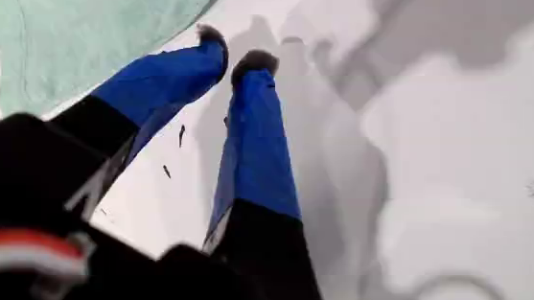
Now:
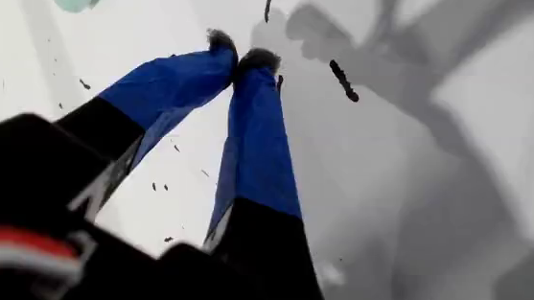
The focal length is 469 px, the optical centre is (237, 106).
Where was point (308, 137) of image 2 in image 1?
[212, 170]
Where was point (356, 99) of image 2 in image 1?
hidden
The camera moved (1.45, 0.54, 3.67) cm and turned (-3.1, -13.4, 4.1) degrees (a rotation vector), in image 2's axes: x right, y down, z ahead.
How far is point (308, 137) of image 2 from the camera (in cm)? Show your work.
In image 1: (212, 170)
Lens distortion: small
Corrected for the turn = (212, 170) rotated by (3.1, 13.4, -4.1) degrees = (326, 143)
Shift in x = 326 - 308 = 18 px
Pixels from centre = 326 - 237 = 89 px
Depth = (focal length * move right - pixels from centre * move ahead) / shift = (469 * 1.45 - 89 * 3.67) / 18 = (680.05 - 326.63) / 18 = 353.42 / 18 = 19.6 cm
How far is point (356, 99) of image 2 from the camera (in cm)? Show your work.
In image 1: hidden, so can't triangulate
Estimated depth ~ 17.0 cm
